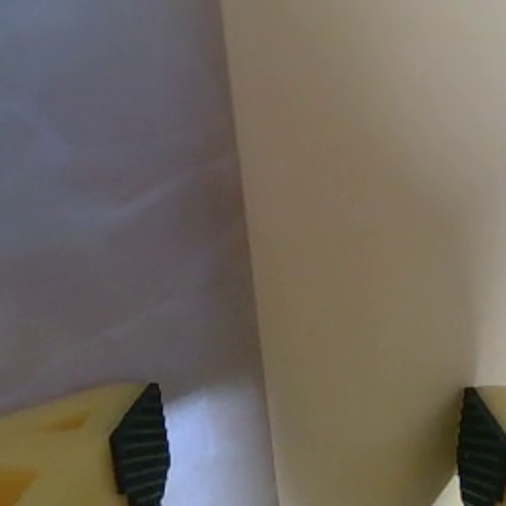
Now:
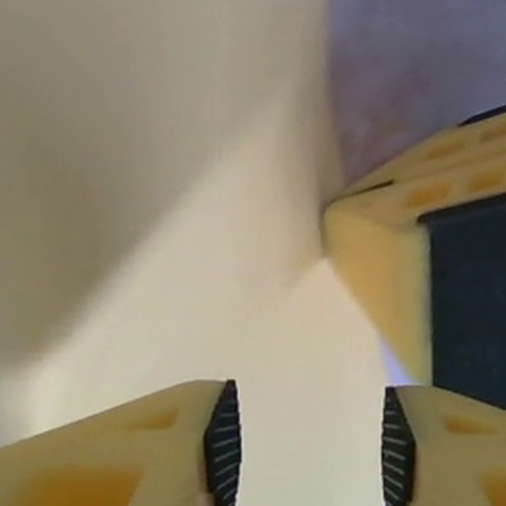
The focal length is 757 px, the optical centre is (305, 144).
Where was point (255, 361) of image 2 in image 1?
out of view
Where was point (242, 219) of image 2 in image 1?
out of view
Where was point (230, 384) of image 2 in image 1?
on the gripper
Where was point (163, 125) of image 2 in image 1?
out of view
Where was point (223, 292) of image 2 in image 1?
out of view
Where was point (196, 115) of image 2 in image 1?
out of view
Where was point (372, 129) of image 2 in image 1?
out of view
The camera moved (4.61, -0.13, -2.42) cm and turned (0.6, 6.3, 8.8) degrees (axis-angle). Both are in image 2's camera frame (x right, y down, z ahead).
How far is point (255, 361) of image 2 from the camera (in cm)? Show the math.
Same point in image 1: out of view, so can't triangulate
Depth ≈ 16.2 cm
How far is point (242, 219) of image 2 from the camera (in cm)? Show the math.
Same point in image 1: out of view, so can't triangulate
Depth ≈ 15.7 cm
